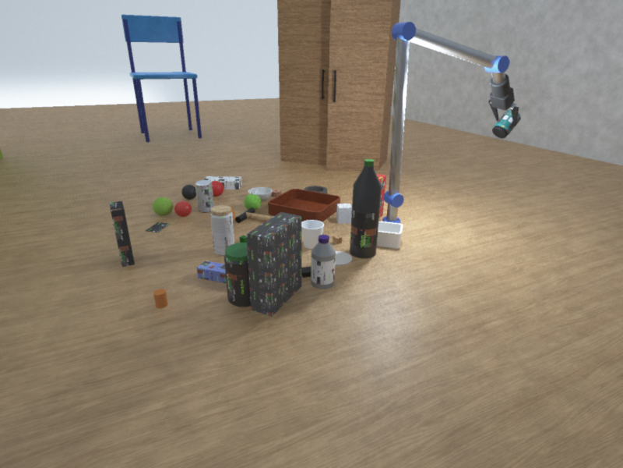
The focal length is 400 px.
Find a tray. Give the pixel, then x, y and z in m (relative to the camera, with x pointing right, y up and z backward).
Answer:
(304,203), at (-0.029, 0.136, -1.767)

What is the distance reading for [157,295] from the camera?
1.019 m

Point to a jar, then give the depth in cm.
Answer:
(222, 228), 126.4 cm

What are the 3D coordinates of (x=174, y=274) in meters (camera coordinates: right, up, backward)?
(-0.406, -0.121, -1.192)

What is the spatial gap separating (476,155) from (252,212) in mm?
1741

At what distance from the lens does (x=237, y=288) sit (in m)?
1.015

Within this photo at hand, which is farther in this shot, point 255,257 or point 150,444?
point 255,257

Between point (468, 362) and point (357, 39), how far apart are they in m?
1.692

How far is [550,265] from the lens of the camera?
126.9cm

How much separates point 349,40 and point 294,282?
1.447m

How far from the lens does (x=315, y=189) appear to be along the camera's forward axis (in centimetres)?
192.2

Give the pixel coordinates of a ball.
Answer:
(188, 192)

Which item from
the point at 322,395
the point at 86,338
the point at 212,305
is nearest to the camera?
the point at 322,395

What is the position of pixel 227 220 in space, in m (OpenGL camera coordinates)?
(-0.265, 0.043, -1.260)

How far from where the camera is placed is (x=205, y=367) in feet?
2.762

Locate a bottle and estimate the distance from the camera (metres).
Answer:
(365, 212), 1.235 metres

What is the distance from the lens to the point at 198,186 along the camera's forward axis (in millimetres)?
1609

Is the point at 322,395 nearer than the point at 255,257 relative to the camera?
Yes

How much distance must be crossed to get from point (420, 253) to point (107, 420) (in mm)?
991

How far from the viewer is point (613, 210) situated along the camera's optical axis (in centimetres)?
173.5

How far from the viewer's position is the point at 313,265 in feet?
3.650
